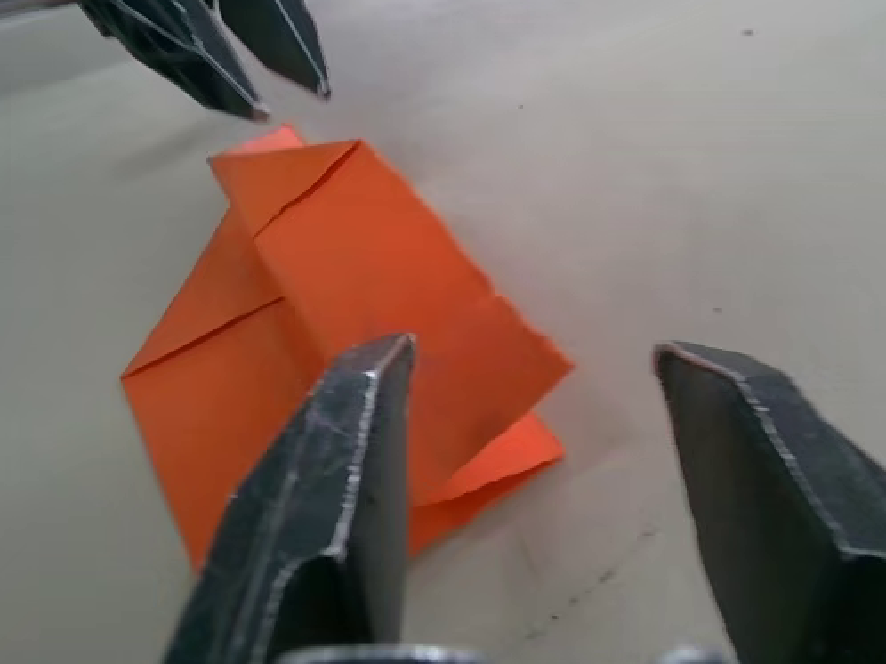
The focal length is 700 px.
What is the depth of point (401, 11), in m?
0.28
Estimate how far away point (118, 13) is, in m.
0.18
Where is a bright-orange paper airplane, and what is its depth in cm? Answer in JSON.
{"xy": [326, 260], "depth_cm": 15.8}
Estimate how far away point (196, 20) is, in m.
0.17
